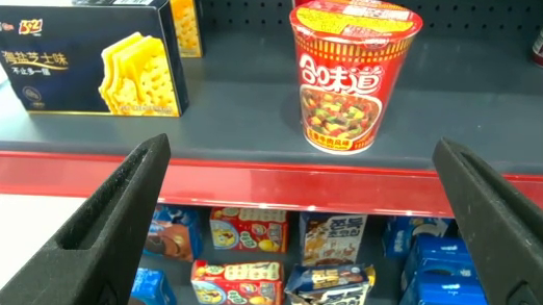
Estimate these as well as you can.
viewer distance to the noodle cup at (356, 74): 23.8 cm
viewer distance to the shelf at (243, 121): 32.5 cm
viewer distance to the navy box at (87, 59): 29.9 cm
viewer distance to the spot at (350, 51): 22.6 cm
viewer distance to the spot at (466, 188): 10.4 cm
viewer distance to the spot at (450, 239): 54.7 cm
depth reading for the spot at (380, 55): 22.8 cm
depth at the spot at (20, 120): 32.4 cm
